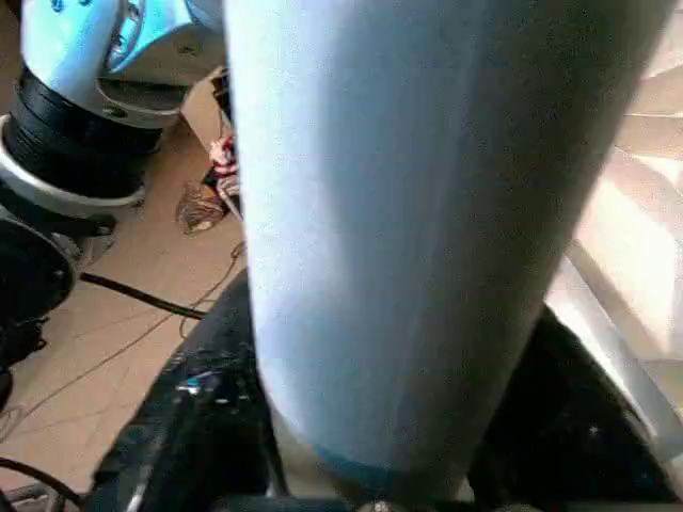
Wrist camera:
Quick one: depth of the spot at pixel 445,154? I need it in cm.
4.1 cm.

